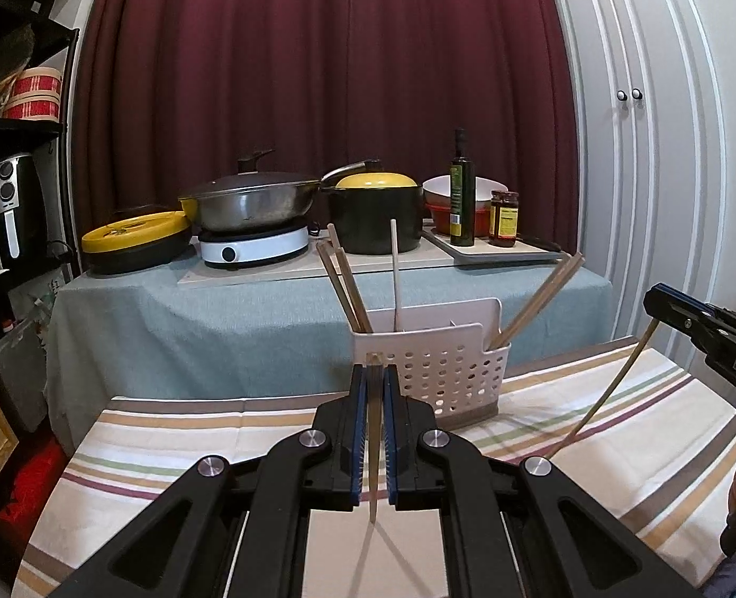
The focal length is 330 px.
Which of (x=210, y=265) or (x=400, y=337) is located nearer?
(x=400, y=337)

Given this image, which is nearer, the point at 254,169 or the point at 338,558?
the point at 338,558

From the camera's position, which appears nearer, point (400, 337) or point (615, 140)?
point (400, 337)

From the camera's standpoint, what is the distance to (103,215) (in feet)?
2.608

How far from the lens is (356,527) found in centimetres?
25.2

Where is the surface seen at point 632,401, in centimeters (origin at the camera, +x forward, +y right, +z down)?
(35.4, 39.8, 15.7)

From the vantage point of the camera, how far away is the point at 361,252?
0.701 metres

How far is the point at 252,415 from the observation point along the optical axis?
41.0 cm

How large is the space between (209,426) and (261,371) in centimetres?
17.4

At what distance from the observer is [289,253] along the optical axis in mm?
661

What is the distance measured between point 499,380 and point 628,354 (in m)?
0.347

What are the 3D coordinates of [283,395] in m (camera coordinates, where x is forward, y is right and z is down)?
(0.566, -0.154, 0.176)

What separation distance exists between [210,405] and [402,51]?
107.6 cm

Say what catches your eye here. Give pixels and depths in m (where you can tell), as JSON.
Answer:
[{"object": "pale chopstick", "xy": [374, 482]}, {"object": "white perforated holder", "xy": [444, 376], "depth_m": 0.345}, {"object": "striped desk", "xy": [164, 455], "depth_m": 0.319}]

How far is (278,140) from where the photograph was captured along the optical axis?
35.76 inches

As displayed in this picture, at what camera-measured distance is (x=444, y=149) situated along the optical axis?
98.8 cm

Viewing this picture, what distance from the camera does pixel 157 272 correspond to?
57.6 cm

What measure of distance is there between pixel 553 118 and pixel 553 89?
108 millimetres
